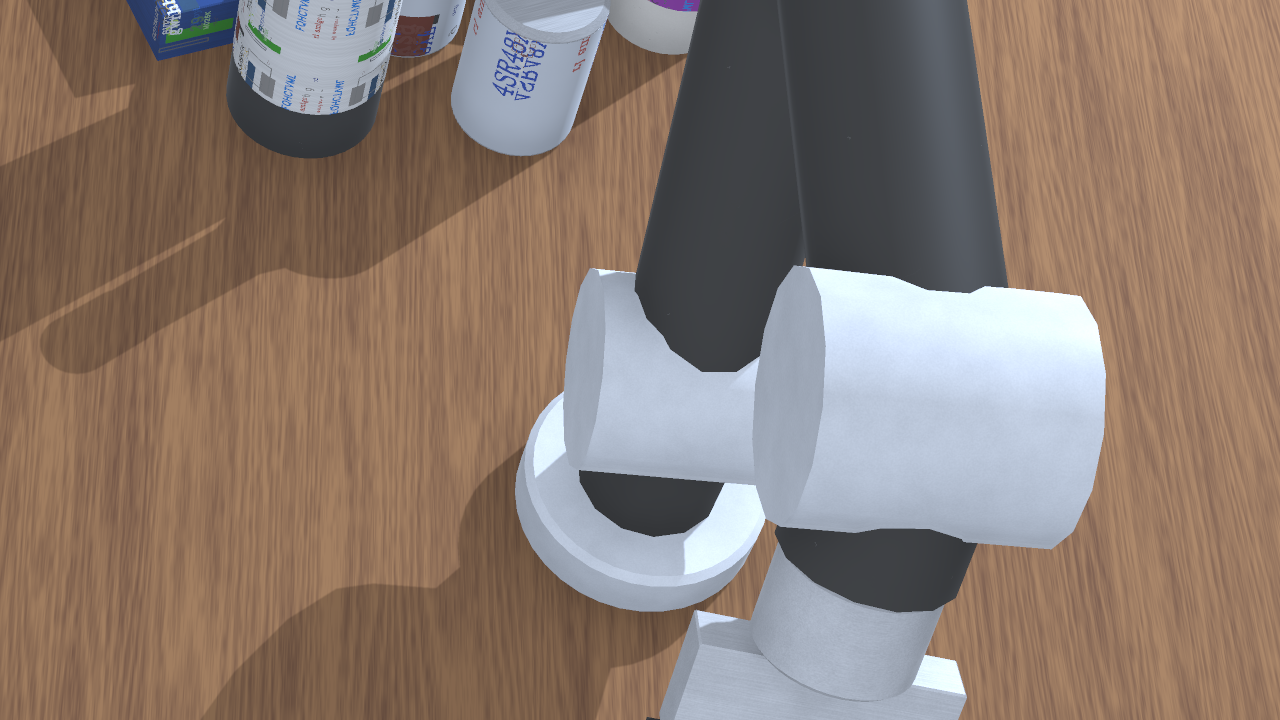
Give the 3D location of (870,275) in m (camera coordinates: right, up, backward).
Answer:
(0.088, 0.032, -1.001)

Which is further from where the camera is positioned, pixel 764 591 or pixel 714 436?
pixel 714 436

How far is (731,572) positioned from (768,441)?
36.4cm

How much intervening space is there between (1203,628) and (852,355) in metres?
0.567

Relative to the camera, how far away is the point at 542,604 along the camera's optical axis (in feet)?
4.502

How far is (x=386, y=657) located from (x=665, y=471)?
0.573 feet

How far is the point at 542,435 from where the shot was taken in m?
1.389

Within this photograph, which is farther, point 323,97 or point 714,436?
point 323,97

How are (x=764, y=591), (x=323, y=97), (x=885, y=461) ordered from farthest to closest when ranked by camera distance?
(x=323, y=97), (x=764, y=591), (x=885, y=461)

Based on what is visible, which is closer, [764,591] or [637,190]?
[764,591]

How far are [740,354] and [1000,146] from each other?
423 mm

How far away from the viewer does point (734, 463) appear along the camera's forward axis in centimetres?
129.1

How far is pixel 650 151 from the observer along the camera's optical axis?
1562 millimetres

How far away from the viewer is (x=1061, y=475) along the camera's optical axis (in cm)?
98.5

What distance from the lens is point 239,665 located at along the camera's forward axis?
1.313 meters

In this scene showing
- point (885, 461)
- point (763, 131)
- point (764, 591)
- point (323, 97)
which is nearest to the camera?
point (885, 461)

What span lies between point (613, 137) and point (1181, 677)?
0.455m

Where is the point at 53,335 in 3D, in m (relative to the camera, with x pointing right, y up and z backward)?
(-0.312, 0.013, -1.397)

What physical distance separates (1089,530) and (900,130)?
0.512 meters

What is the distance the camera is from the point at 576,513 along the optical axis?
4.484ft

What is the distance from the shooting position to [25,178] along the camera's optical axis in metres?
1.449

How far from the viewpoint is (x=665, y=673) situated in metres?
1.366

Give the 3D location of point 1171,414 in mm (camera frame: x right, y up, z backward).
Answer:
(312, -32, -1539)
